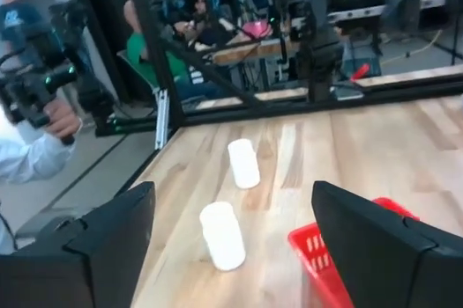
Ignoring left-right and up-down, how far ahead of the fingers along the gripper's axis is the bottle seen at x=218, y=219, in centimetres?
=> 16.2 cm.
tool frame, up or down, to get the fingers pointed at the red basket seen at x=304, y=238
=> Down.
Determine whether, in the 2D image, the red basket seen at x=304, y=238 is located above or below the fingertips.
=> Below.
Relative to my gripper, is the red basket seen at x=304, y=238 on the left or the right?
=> Right.
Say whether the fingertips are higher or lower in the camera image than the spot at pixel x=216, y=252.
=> Higher.
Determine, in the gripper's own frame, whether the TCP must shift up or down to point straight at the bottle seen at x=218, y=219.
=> Down.
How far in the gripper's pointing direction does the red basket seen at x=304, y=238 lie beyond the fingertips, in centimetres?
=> 13.5 cm.
